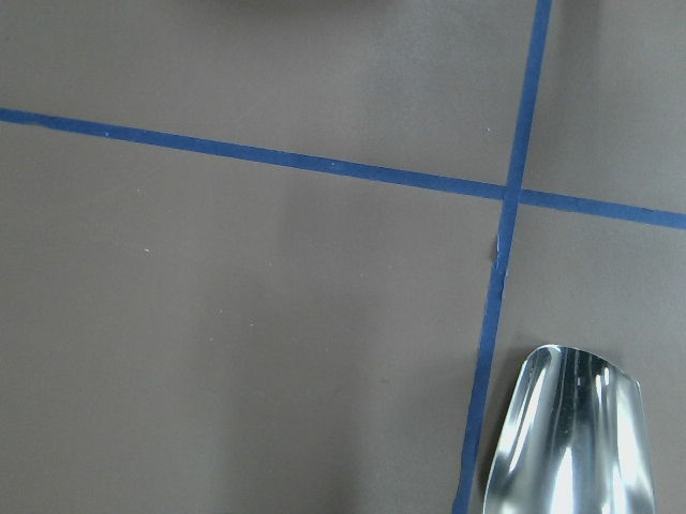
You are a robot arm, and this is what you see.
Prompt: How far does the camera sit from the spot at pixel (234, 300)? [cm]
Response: 34 cm

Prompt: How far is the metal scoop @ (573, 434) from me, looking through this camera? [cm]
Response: 31 cm

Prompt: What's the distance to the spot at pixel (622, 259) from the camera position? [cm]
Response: 32 cm

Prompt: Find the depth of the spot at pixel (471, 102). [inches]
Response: 13 in

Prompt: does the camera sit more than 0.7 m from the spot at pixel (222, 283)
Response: No

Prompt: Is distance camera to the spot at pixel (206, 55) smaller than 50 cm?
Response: Yes

